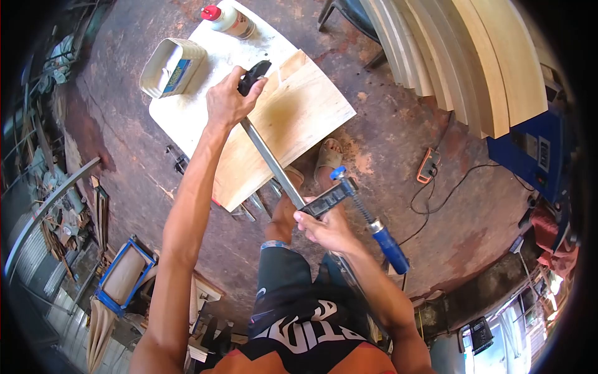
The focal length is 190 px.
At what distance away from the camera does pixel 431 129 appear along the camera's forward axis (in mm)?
776

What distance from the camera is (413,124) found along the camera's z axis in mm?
800

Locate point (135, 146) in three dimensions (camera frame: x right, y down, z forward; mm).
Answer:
(-1142, -370, 1032)

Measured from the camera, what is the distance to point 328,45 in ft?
2.170

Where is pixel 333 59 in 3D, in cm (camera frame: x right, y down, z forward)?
(19.3, -62.6, 69.8)

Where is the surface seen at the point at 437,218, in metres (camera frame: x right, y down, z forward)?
(1.016, 0.152, 1.041)

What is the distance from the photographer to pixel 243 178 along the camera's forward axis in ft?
1.929

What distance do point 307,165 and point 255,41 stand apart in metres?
0.697

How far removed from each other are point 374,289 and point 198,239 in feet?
1.069

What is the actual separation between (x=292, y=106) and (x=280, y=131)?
74 mm

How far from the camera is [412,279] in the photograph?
4.610 ft

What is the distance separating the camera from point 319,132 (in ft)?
1.564

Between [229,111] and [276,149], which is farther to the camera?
[276,149]

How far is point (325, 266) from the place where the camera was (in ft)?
1.802

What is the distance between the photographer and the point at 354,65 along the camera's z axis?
0.705 meters

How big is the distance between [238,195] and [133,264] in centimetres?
198.0

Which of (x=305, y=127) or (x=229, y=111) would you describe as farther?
(x=305, y=127)

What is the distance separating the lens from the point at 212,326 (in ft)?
8.605

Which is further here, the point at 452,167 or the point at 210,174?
the point at 452,167

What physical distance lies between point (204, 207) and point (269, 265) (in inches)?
13.91

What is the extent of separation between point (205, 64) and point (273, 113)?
0.877 ft

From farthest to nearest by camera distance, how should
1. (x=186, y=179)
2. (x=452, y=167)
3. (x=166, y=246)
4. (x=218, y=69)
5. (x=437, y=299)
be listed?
(x=437, y=299) > (x=452, y=167) > (x=218, y=69) > (x=186, y=179) > (x=166, y=246)

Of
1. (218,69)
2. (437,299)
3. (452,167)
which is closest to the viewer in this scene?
(218,69)
